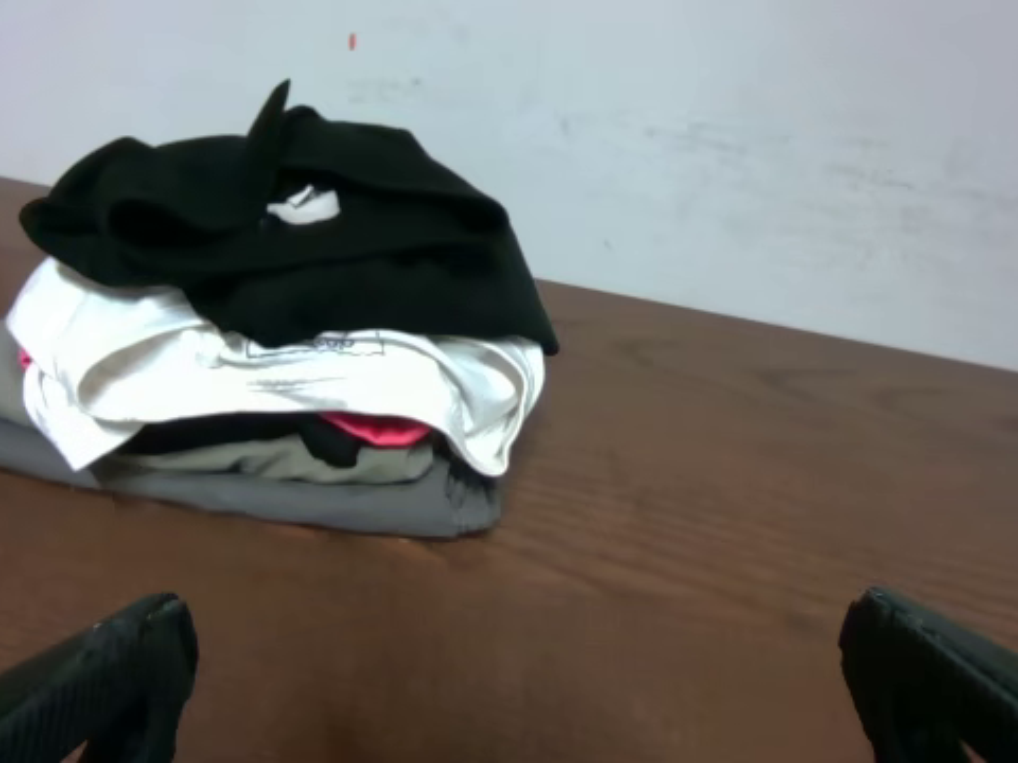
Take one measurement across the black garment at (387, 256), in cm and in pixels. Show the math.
True size ~ 22.2 cm
Opposite edges: (102, 148), (546, 317)
Size in pixels = sqrt((546 - 102)**2 + (317 - 148)**2) = 475 px
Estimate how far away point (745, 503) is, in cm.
39.8
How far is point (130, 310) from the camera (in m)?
0.272
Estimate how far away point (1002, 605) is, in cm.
36.0
